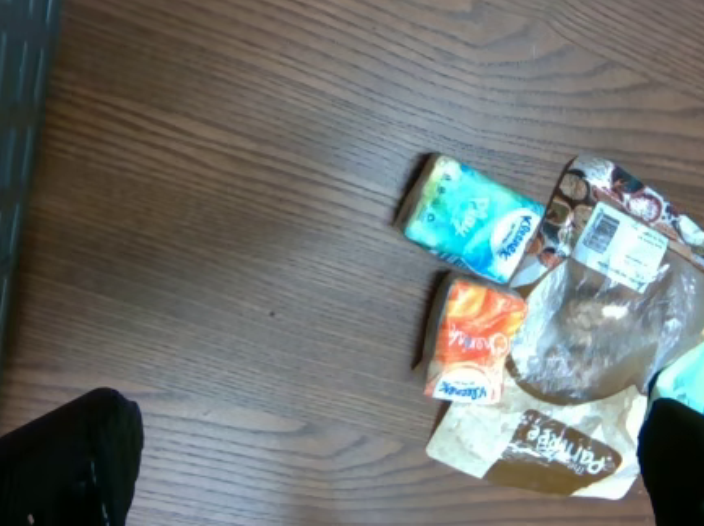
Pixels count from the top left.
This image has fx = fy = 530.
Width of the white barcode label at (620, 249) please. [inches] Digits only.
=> 2.0
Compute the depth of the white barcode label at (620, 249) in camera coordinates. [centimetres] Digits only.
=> 32.5
